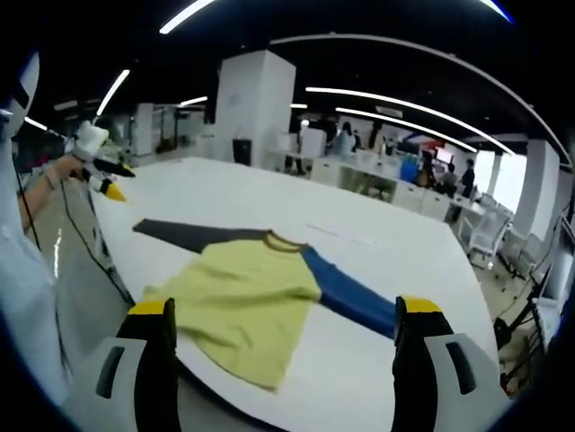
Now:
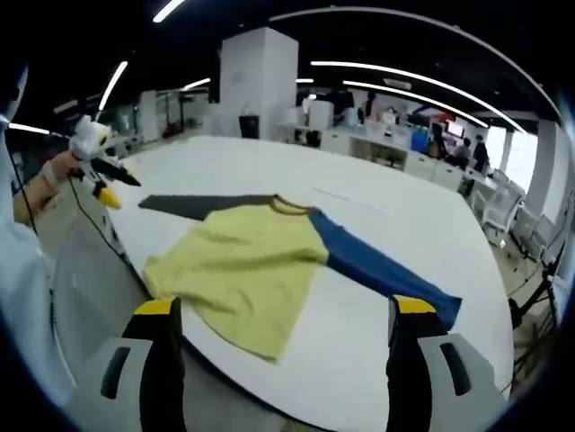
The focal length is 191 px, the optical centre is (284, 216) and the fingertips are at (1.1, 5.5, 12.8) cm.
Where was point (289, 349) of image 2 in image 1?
[287, 380]
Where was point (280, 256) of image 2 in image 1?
[276, 293]
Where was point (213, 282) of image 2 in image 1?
[212, 317]
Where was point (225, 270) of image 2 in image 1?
[223, 306]
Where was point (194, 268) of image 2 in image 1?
[194, 303]
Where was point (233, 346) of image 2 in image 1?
[234, 376]
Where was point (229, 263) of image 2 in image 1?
[228, 299]
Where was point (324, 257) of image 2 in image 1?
[317, 296]
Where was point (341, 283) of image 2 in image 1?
[334, 321]
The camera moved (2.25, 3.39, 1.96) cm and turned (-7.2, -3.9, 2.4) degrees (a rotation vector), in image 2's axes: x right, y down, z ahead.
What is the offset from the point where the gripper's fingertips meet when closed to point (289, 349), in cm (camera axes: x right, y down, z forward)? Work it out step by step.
Match in image 1: (287, 380)
Lens distortion: too large to triangulate
Depth ≈ 21.3 cm
Right of the camera ≈ 0.7 cm
Down from the camera ≈ 18.1 cm
From the fingertips = (right, down, depth) − fingertips = (0.7, 18.1, 21.3) − (1.1, 5.5, 12.8) = (-0.4, 12.6, 8.5) cm
Between the fingers? no
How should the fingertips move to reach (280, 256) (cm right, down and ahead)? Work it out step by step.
Match in image 1: (276, 293)
Lens distortion: small
Corrected for the turn = (276, 293) rotated by (7.2, 3.9, -2.4) degrees = (292, 266)
Disparity in x = 292 − 280 = 12 px
Pixels from centre = 292 − 284 = 8 px
Depth = (focal length × move right − pixels from centre × move ahead) / disparity = (191 × 2.25 − 8 × 1.96) / 12 = (429.75 − 15.68) / 12 = 414.07 / 12 = 34.5 cm
Right of the camera = (x − centre x) × depth / focal length = (280 − 284) × 34.5 / 191 = -0.7 cm
Down from the camera = (y − centre y) × depth / focal length = (256 − 216) × 34.5 / 191 = 7.2 cm
From the fingertips = (right, down, depth) − fingertips = (-0.7, 7.2, 34.5) − (1.1, 5.5, 12.8) = (-1.8, 1.7, 21.7) cm
Between the fingers? no
